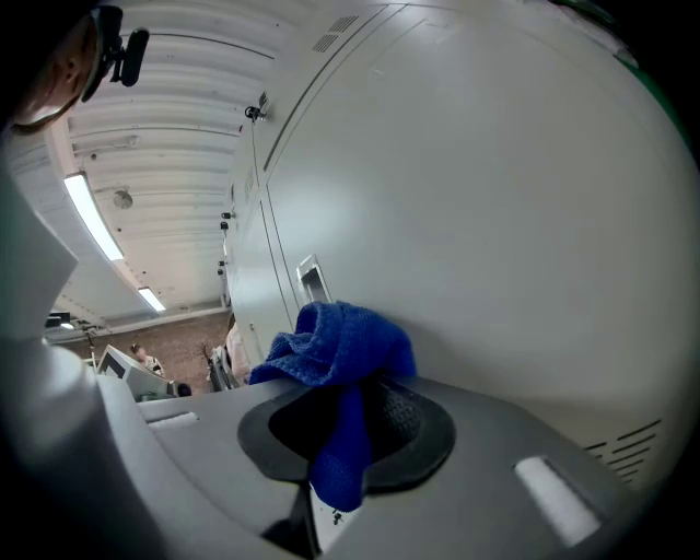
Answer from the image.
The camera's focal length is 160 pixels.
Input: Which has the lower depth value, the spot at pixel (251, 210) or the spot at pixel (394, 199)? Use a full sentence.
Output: Of the spot at pixel (251, 210) and the spot at pixel (394, 199), the camera is closer to the spot at pixel (394, 199).
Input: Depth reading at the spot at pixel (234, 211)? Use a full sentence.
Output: The z-distance from the camera to the spot at pixel (234, 211) is 39.1 cm.
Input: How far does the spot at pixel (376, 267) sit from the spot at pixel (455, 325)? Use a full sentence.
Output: Taking depth into account, the spot at pixel (455, 325) and the spot at pixel (376, 267) are 5.0 cm apart.
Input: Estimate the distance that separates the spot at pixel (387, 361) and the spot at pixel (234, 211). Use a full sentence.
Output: In the real scene, the spot at pixel (387, 361) and the spot at pixel (234, 211) are separated by 52.2 cm, point to point.
